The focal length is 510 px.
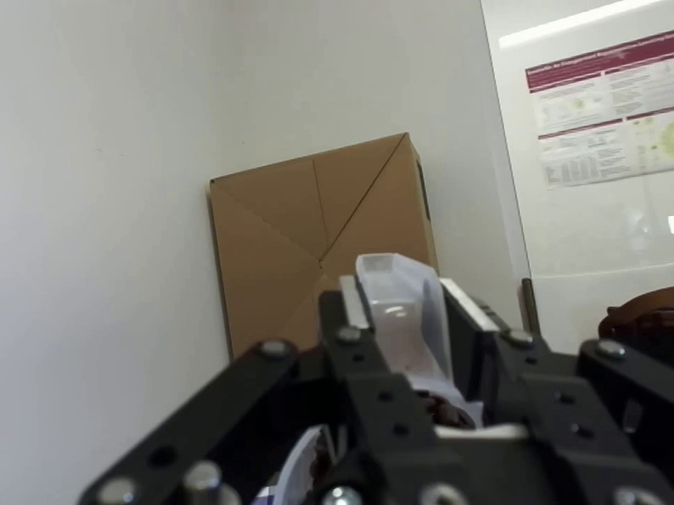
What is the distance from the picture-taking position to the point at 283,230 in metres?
1.409

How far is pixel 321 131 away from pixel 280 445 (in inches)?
62.04

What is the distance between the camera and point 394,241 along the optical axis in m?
1.318

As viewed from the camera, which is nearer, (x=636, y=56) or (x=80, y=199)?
(x=80, y=199)

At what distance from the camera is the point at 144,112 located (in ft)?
4.042

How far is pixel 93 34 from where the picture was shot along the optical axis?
43.20 inches

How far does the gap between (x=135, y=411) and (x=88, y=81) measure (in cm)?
70.1

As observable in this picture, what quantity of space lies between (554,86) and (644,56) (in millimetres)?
440

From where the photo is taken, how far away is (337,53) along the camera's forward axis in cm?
164.2

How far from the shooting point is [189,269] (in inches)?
51.53

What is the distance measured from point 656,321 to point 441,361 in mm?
1409

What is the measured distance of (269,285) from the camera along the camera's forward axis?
1406 mm

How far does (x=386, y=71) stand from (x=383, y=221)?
54.1cm

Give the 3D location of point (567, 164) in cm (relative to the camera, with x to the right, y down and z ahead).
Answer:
(122.6, -47.2, 285.2)

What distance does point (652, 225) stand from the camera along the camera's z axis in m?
2.684

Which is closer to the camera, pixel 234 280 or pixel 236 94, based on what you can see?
pixel 234 280

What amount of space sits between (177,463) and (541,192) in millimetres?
3020

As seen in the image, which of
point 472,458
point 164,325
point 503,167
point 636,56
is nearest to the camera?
point 472,458

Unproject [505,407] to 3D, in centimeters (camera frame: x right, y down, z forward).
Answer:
(3.5, 3.3, 11.1)

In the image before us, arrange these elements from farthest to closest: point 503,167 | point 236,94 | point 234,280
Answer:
point 236,94, point 503,167, point 234,280

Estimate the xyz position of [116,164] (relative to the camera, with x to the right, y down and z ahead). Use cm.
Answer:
(-48.5, -19.4, 110.1)

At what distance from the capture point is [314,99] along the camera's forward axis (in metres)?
1.651

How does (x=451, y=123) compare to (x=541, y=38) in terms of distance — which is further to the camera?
(x=541, y=38)
